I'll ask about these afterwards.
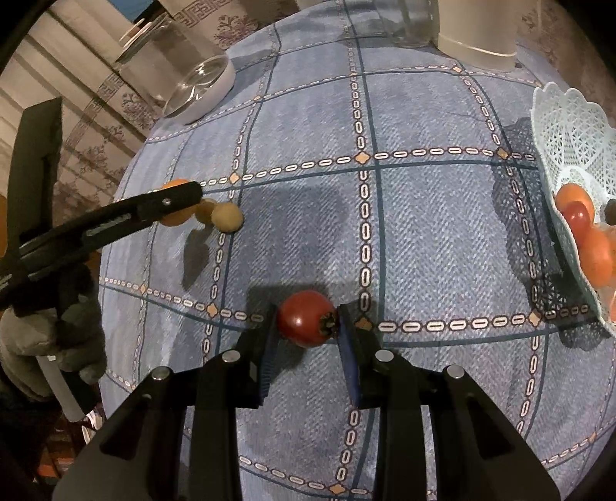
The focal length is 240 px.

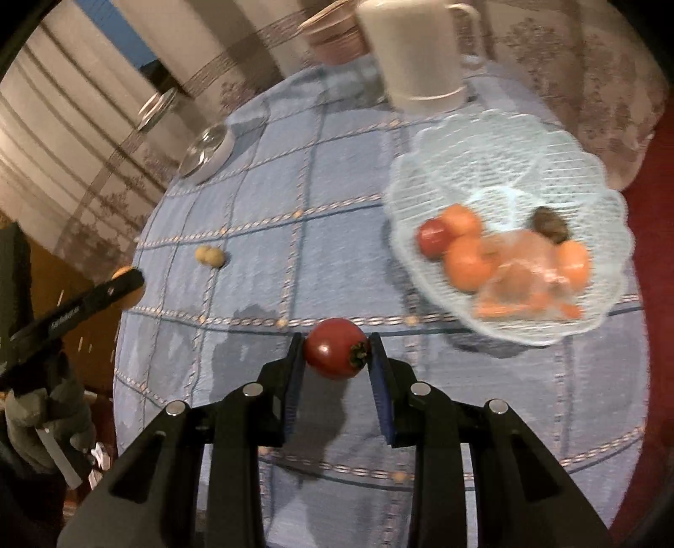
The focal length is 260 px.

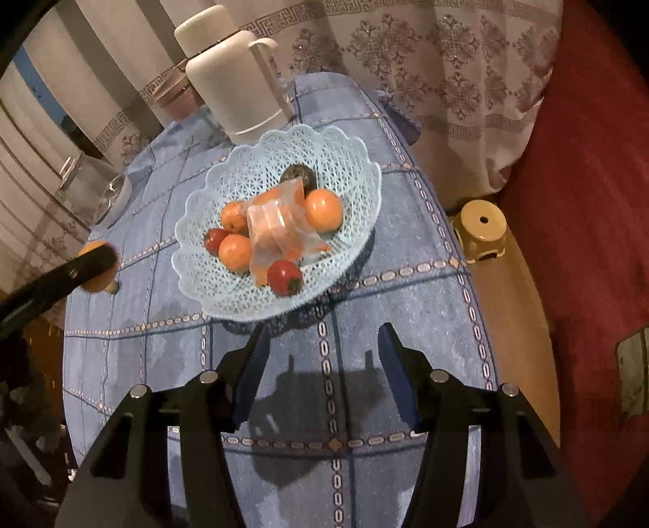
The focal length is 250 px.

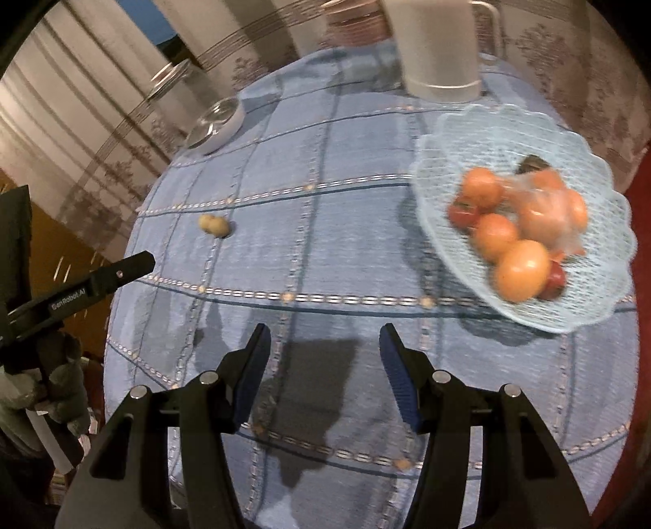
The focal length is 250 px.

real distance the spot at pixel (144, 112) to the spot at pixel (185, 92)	11in
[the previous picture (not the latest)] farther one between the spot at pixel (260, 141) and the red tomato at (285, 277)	The spot at pixel (260, 141)
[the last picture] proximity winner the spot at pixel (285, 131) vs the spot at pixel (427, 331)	The spot at pixel (427, 331)
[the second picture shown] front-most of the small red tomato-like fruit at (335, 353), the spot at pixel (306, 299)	The small red tomato-like fruit at (335, 353)
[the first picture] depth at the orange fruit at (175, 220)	7in
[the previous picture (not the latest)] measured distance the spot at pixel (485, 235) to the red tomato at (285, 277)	33in
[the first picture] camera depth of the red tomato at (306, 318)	4in
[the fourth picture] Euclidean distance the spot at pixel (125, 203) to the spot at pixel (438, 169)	53in
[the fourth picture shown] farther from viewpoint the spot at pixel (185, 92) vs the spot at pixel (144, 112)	The spot at pixel (144, 112)
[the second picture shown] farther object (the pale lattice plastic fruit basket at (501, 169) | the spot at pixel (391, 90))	The spot at pixel (391, 90)
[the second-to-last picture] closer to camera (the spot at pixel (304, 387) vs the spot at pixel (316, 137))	The spot at pixel (304, 387)
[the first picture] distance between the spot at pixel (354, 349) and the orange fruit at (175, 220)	6in
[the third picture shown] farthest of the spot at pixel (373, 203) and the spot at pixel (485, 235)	The spot at pixel (485, 235)
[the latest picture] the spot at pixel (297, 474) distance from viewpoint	6in
